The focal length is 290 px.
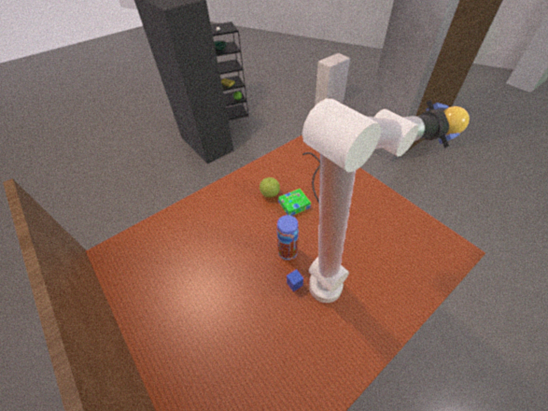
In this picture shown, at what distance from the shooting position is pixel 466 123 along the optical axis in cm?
66.9

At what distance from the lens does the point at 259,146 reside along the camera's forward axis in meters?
2.418

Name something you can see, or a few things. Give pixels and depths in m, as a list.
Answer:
- box (294, 202): 0.986 m
- jar (288, 237): 0.781 m
- ball (456, 120): 0.663 m
- block (295, 280): 0.787 m

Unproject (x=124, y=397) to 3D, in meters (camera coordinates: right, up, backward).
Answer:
(-0.274, -0.353, -0.545)

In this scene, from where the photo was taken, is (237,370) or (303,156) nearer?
(237,370)

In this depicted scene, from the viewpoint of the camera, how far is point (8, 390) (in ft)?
4.476

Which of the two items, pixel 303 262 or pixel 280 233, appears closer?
pixel 280 233

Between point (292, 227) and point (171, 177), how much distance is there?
1.683 metres

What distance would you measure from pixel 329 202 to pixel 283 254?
42.3 centimetres

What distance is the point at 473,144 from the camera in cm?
233.4

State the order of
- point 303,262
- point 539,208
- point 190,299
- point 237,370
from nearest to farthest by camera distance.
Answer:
point 237,370
point 190,299
point 303,262
point 539,208

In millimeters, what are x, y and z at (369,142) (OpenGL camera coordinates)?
(121, 80, -364)

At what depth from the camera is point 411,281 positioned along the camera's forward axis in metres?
0.818

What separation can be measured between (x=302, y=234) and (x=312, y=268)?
8.15 inches

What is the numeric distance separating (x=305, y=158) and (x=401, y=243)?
0.492 meters

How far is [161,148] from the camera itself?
2441mm

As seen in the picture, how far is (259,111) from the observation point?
2745mm

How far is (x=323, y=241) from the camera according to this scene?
57.8 centimetres
